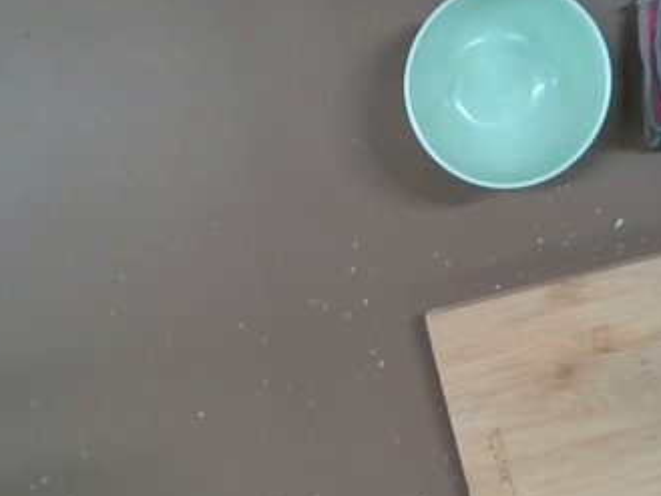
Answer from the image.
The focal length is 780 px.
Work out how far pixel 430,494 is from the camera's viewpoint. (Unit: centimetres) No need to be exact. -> about 55 centimetres
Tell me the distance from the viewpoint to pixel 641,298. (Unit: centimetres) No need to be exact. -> about 50 centimetres
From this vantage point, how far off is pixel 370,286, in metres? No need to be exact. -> about 0.53 metres
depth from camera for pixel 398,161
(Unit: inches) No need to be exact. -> about 20 inches
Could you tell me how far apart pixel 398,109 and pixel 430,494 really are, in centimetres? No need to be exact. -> about 27 centimetres
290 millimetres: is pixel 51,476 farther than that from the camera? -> yes
